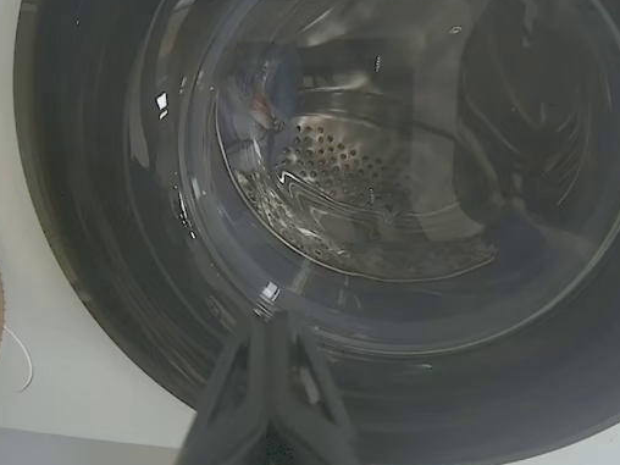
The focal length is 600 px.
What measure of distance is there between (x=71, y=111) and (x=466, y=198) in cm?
26.1

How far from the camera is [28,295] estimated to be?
0.470m

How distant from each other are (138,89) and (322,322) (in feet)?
0.695

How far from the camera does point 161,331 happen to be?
0.405m

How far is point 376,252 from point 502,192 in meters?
0.099

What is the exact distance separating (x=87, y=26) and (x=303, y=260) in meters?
0.226

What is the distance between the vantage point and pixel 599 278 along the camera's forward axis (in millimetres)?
382

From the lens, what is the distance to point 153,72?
1.124 ft

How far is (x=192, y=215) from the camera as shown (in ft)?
1.327

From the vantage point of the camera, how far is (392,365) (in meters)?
0.426

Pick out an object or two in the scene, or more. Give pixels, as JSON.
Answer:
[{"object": "drum", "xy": [335, 159]}]

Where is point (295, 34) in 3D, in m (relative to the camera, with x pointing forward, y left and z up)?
(0.369, 0.009, 0.123)

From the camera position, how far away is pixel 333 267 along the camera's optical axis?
1.503ft

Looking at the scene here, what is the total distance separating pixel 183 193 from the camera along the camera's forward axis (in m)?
0.396

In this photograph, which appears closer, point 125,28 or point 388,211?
point 125,28

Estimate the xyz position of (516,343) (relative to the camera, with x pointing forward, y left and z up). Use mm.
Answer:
(407, -138, -75)
